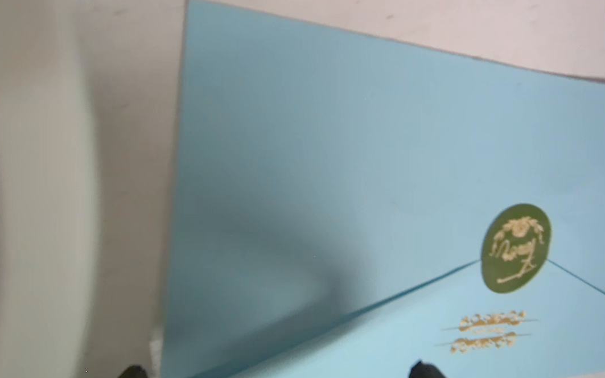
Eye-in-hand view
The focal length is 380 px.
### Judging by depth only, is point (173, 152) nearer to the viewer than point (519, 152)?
Yes

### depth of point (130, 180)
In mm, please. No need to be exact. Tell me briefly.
Roughly 87mm.

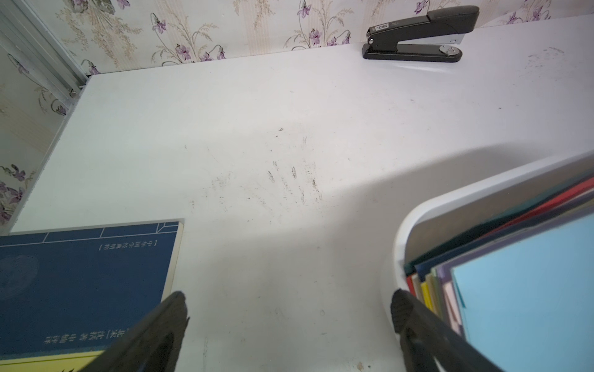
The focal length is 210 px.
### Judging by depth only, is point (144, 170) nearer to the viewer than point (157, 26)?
Yes

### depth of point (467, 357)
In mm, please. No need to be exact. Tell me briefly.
Roughly 61mm.

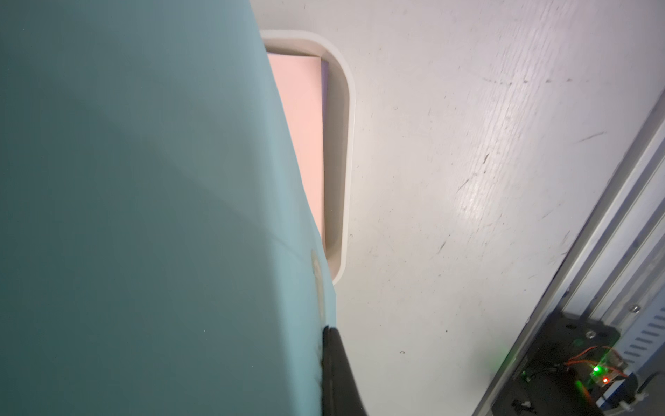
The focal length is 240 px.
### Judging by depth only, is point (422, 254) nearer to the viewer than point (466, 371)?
Yes

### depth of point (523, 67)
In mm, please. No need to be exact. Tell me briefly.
Roughly 217mm.

